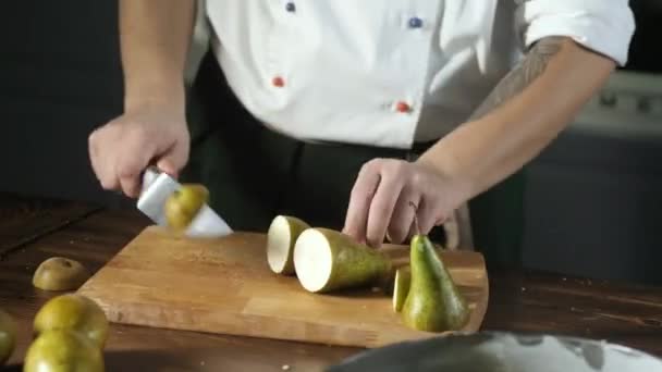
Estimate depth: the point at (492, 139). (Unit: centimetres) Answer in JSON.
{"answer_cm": 176.8}

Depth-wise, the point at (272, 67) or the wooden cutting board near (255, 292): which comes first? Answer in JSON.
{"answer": "wooden cutting board near (255, 292)"}

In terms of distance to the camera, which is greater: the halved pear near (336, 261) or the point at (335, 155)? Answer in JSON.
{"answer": "point at (335, 155)"}

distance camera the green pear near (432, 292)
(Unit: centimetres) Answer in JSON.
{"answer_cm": 155.8}

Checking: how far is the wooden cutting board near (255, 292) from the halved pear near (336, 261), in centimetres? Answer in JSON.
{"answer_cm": 9.7}

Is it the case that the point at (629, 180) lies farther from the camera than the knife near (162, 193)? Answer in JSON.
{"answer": true}

